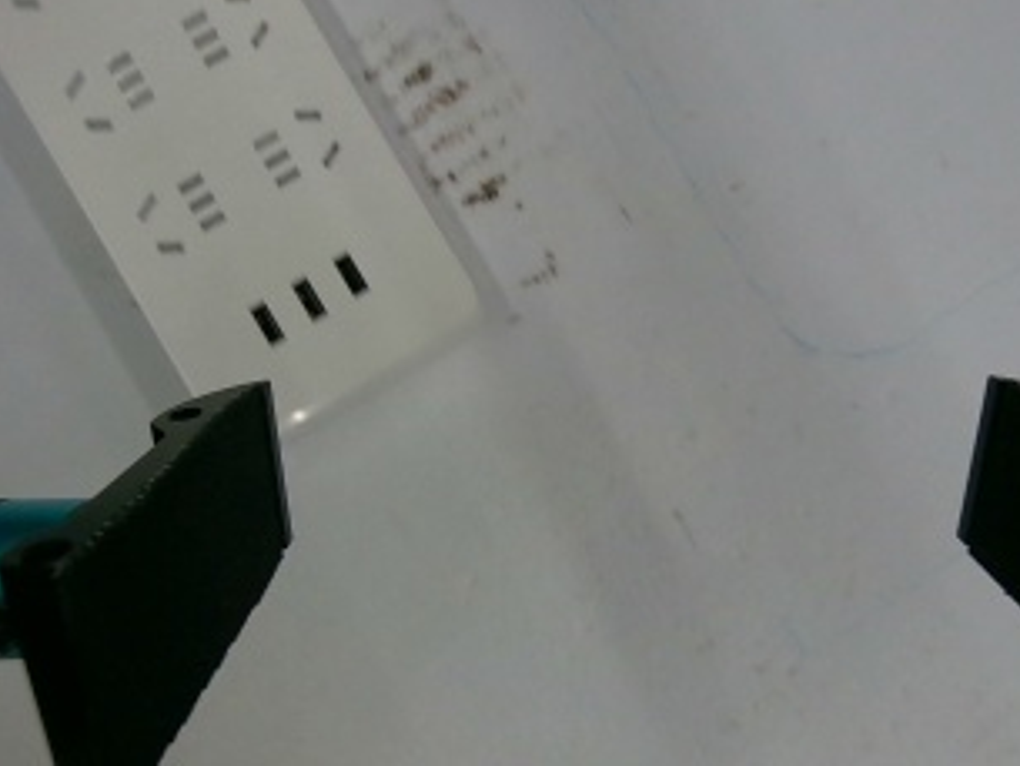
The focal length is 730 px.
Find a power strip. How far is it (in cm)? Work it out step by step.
Location: (245, 195)
Edges: (85, 217), (340, 63)
Span in the image = √((340 − 85)² + (217 − 63)²) = 298 px
Real span ≈ 8.7 cm
Depth = focal length × real span / span in the image = 730 × 8.7 / 298 = 21.3 cm
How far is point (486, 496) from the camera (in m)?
0.24
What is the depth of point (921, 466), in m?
0.24
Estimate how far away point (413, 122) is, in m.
0.24
